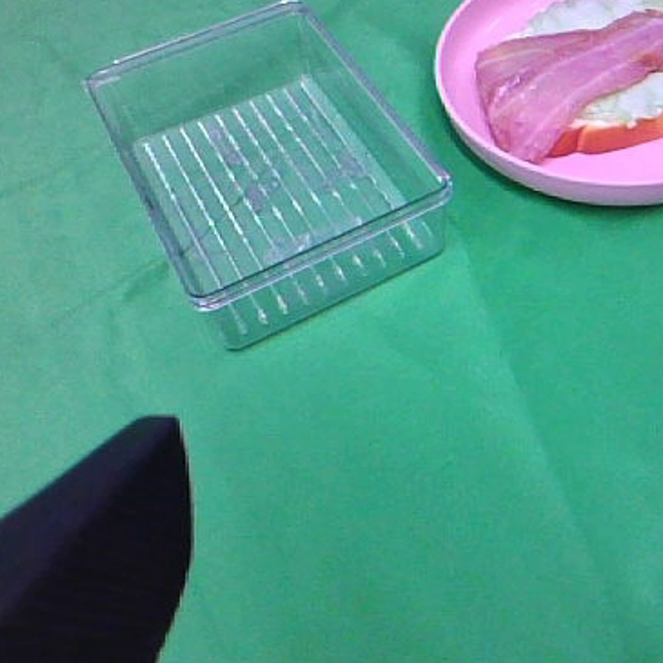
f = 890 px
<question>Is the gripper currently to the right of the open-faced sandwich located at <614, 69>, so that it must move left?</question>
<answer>no</answer>
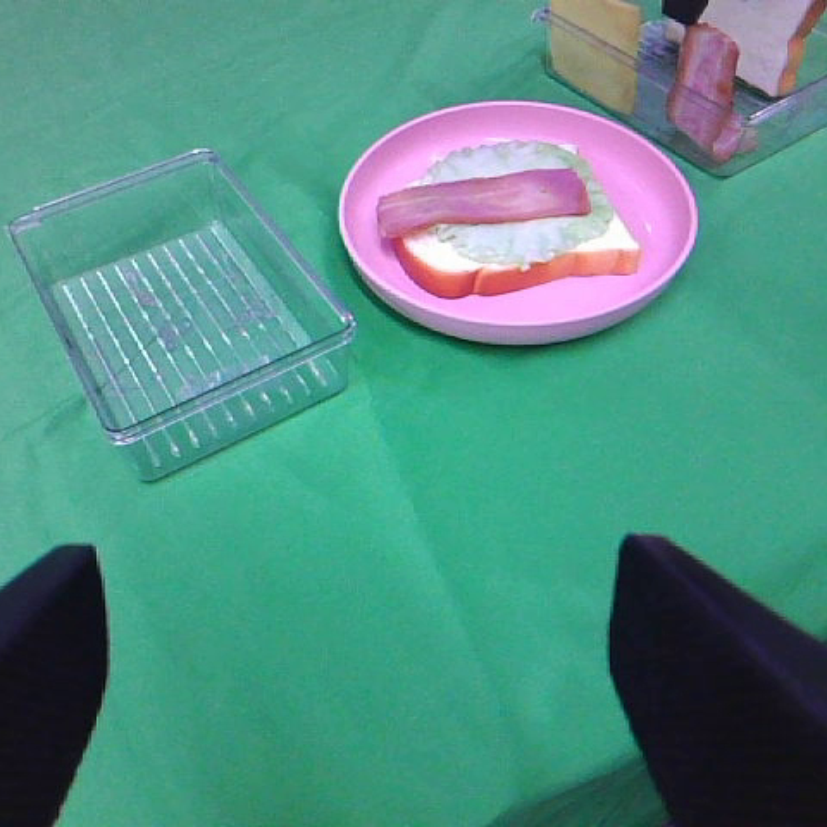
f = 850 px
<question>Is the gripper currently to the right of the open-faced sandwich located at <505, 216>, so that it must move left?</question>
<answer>no</answer>
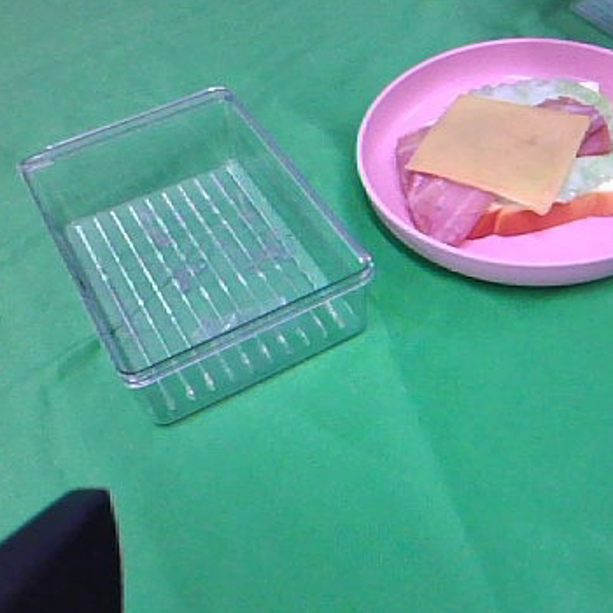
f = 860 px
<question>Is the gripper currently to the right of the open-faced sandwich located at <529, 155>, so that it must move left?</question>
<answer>no</answer>
